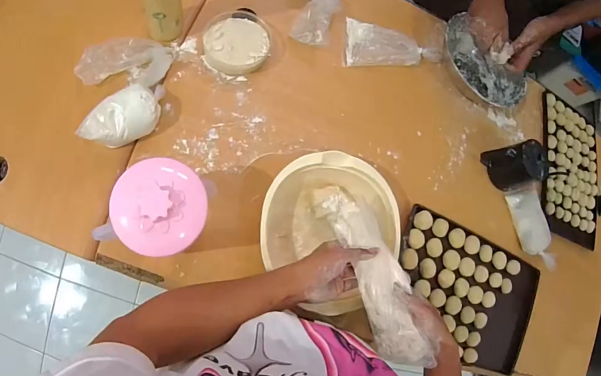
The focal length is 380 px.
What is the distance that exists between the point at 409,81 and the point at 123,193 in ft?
1.882

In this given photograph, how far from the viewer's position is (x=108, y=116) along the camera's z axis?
1.723ft

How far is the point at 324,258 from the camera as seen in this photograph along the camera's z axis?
0.475m

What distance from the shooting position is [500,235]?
0.689 metres

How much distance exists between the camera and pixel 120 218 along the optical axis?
412 mm

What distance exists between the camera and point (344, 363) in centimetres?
34.9

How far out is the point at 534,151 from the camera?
616 mm

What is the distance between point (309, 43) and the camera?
0.683 m

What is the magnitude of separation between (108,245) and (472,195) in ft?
2.173

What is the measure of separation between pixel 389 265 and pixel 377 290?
0.125 feet

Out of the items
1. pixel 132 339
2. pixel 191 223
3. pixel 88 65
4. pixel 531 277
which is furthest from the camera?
pixel 531 277

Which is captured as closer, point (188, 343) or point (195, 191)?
point (188, 343)

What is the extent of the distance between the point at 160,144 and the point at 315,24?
0.355m

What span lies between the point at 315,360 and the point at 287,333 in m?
0.044

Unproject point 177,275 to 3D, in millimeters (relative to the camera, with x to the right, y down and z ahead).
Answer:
(-189, 133, 557)

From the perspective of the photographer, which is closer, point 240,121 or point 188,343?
point 188,343

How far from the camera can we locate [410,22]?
2.482 ft

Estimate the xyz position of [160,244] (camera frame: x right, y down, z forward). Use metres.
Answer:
(-0.163, 0.064, 0.421)

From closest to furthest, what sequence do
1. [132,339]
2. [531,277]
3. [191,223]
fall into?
1. [132,339]
2. [191,223]
3. [531,277]

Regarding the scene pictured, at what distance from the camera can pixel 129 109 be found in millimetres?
533

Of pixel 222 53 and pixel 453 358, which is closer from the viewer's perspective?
pixel 453 358

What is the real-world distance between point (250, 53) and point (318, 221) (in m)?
0.306

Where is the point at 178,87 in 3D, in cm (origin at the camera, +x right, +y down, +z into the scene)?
(-20.4, -17.5, 61.2)
